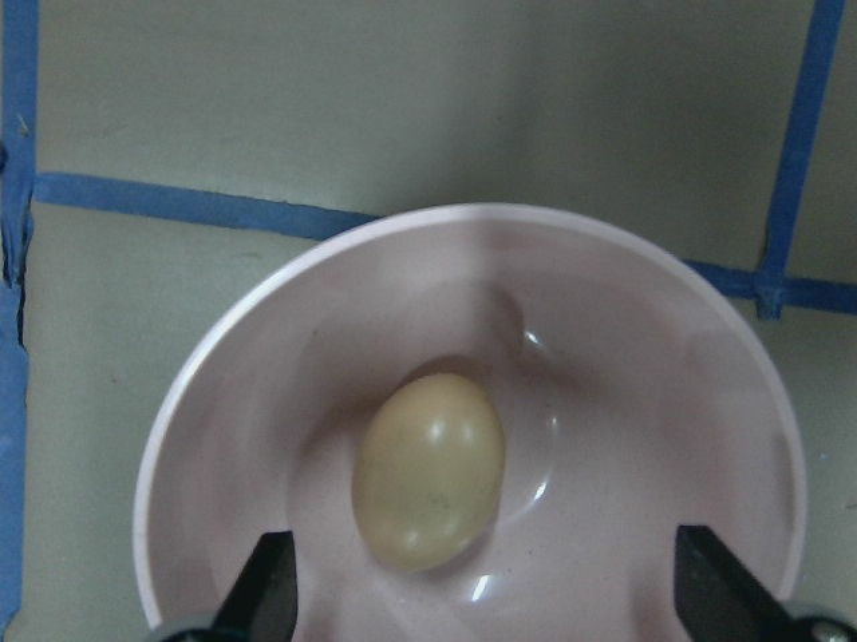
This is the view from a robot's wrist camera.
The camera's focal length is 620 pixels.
From the hand's current position, the pink bowl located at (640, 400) is to the right.
The Euclidean distance from the gripper fingertips to the egg is 2 cm.
In the end effector frame, the vertical misalignment between the approach axis and the pink bowl is 3 cm up.
